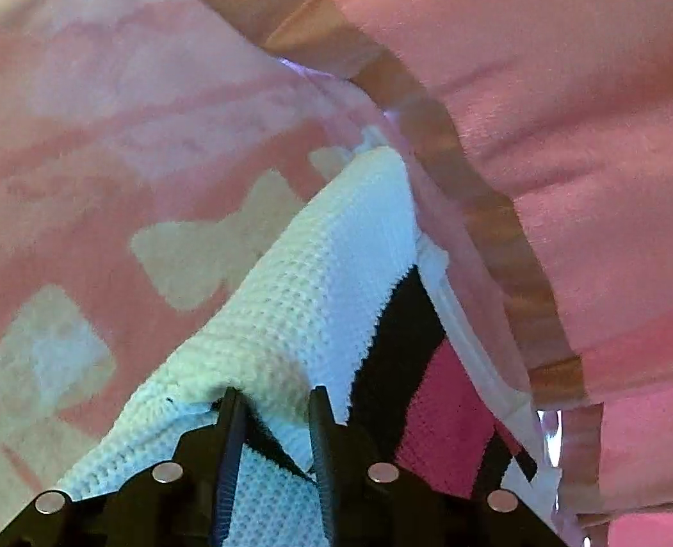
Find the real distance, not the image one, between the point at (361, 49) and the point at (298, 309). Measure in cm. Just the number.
23.5

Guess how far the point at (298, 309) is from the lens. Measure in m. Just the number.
0.140

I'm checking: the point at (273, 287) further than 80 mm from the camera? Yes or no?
Yes.

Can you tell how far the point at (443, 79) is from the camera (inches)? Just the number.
10.6

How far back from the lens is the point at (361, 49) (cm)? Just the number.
27.5

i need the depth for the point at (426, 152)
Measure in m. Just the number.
0.346

